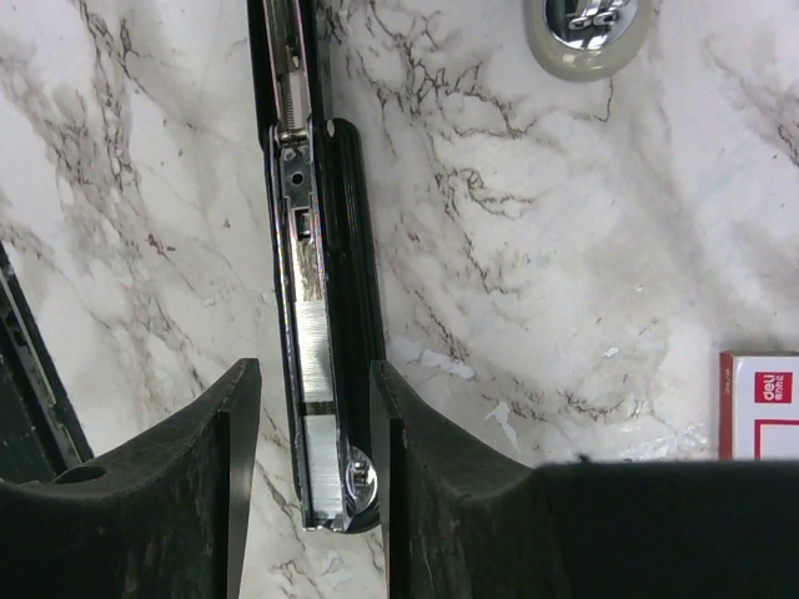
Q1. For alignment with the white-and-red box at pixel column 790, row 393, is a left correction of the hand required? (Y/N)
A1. N

